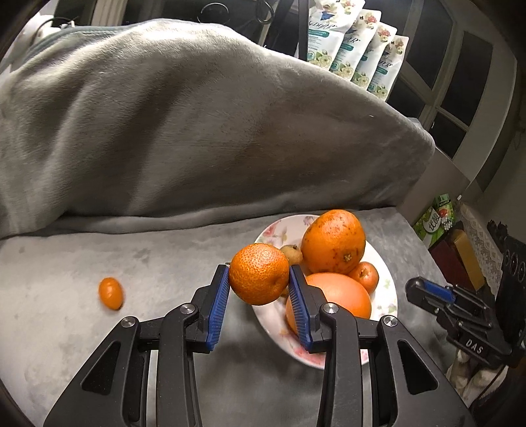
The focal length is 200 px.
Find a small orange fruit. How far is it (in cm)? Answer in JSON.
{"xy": [258, 272], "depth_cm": 10.3}
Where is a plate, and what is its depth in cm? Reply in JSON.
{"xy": [287, 230], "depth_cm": 22.5}
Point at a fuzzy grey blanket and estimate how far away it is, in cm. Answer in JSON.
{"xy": [163, 123], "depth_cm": 14.5}
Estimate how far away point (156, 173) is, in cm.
17.6
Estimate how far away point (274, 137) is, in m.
0.182
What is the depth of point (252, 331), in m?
0.159
